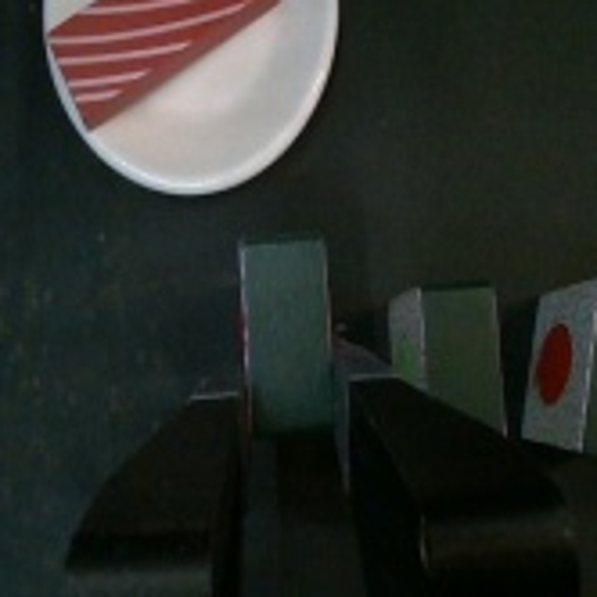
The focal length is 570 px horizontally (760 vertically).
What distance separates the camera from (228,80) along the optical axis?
0.195m

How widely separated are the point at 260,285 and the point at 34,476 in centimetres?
10.4

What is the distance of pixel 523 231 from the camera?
0.199 metres

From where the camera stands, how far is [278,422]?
13.4 cm

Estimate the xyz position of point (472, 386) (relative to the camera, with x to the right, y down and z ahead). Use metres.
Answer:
(0.047, 0.018, 0.155)

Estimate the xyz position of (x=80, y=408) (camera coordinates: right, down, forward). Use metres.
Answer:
(-0.073, 0.028, 0.187)

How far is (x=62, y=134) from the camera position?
0.632 feet

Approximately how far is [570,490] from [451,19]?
5.11 inches

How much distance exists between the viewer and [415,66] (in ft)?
0.658

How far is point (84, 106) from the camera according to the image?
0.600 ft

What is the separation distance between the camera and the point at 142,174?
0.187m

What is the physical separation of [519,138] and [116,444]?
160mm

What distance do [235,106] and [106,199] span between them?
5.1 centimetres

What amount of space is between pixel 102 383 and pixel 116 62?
0.081m

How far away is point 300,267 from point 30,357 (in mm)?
106

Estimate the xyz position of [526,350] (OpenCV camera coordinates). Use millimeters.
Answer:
(78, 13, 196)

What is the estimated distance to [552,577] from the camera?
0.073m

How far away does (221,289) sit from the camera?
0.630ft
